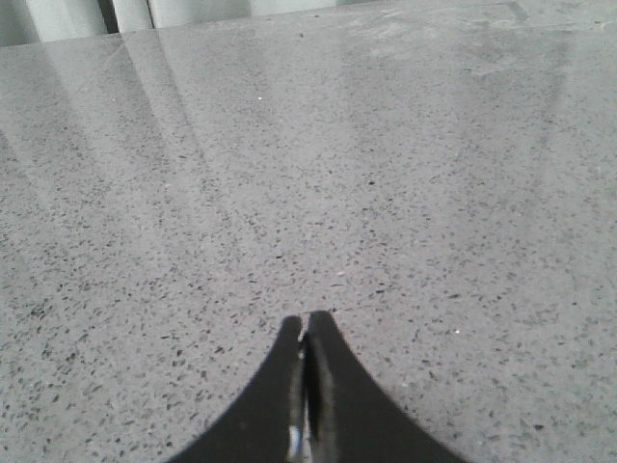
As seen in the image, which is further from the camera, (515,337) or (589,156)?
(589,156)

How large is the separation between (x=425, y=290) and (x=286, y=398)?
123 mm

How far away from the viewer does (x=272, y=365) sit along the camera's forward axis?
0.288 feet

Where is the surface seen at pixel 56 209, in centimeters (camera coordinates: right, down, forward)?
(-14.1, -0.6, 27.0)

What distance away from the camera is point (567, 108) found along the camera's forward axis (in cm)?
30.2

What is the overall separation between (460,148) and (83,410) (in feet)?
0.746

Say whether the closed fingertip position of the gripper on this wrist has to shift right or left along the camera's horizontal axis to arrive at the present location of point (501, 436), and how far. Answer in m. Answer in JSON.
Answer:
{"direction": "right", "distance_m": 0.054}

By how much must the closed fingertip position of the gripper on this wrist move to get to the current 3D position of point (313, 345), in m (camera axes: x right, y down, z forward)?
(-0.001, -0.007, -0.021)

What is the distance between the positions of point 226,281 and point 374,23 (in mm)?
402

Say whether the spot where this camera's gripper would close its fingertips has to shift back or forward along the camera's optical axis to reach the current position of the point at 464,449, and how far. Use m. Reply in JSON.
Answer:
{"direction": "forward", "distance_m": 0.021}

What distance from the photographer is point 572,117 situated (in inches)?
11.46

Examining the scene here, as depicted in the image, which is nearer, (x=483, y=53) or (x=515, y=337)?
(x=515, y=337)

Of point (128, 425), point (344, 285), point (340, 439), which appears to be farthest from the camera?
point (344, 285)

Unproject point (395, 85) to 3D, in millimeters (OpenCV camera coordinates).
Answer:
(70, -104, 367)

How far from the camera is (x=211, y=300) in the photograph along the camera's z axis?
7.77 inches

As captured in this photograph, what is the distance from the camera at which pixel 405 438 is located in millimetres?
65

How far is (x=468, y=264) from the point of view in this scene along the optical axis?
0.648ft

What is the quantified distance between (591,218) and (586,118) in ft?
0.345

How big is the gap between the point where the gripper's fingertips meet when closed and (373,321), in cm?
6.7

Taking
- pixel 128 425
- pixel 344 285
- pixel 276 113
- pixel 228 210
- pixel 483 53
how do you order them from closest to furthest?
pixel 128 425
pixel 344 285
pixel 228 210
pixel 276 113
pixel 483 53

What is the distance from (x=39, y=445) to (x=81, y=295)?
69 mm

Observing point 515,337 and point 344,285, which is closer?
point 515,337

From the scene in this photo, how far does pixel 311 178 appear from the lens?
0.877ft

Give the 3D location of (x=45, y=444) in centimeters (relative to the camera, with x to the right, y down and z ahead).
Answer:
(-8.3, 7.2, 15.3)

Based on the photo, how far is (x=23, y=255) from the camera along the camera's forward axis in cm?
23.8

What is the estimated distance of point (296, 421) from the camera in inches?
2.80

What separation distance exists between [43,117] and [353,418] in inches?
15.96
